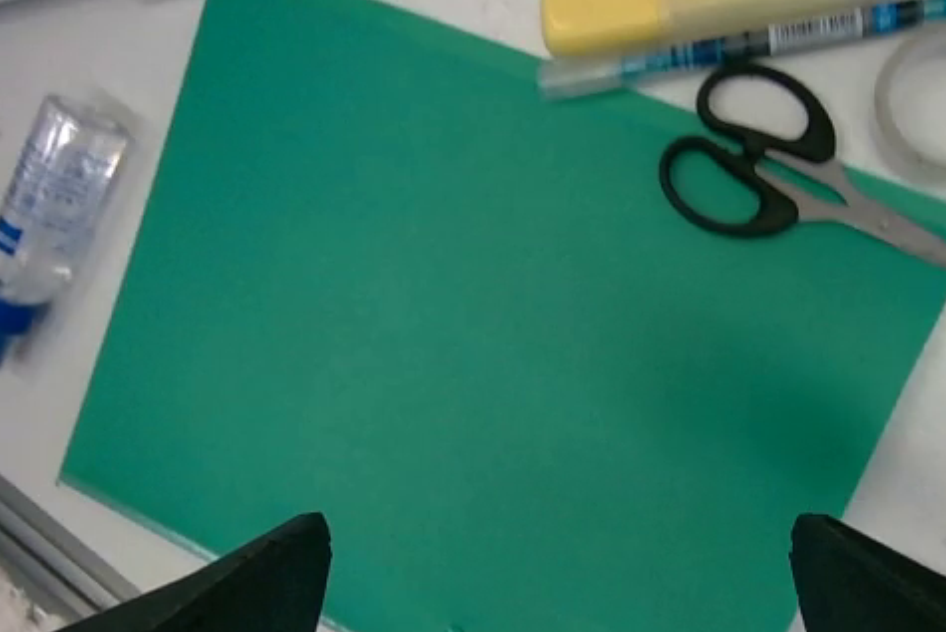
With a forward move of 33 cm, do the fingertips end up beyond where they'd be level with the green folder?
yes

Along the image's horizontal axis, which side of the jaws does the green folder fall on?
left

